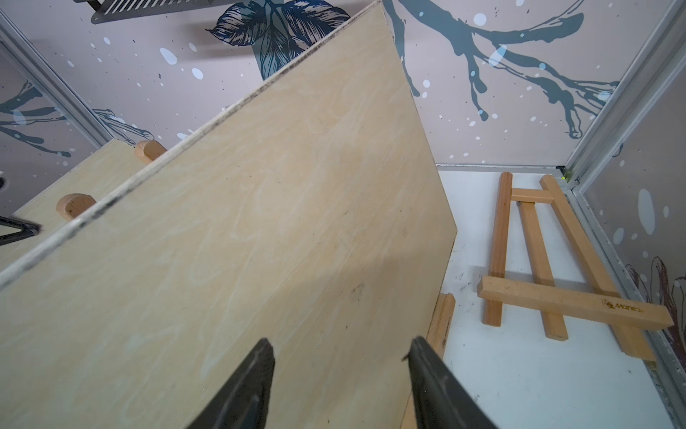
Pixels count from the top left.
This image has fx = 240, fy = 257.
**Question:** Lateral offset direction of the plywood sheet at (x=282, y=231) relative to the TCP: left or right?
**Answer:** left

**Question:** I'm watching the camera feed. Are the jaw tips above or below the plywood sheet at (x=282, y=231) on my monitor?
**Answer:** below

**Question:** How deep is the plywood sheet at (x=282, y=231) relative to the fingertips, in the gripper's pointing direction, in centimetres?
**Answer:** 6.0

